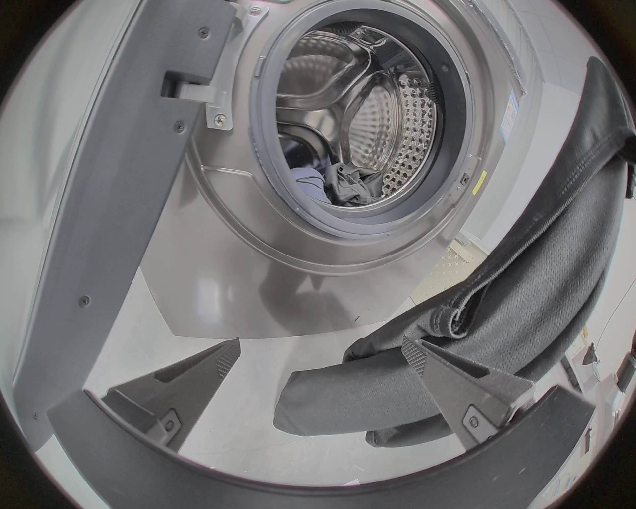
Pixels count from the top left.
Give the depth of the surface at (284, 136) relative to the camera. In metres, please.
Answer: Roughly 0.394 m
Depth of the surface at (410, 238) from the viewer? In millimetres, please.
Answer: Roughly 308 mm
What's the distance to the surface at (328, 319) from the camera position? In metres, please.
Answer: Roughly 0.396 m
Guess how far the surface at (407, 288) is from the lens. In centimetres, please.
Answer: Roughly 43.1 cm
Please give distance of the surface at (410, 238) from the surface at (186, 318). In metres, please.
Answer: Roughly 0.452 m
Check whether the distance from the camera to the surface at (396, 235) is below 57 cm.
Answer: Yes
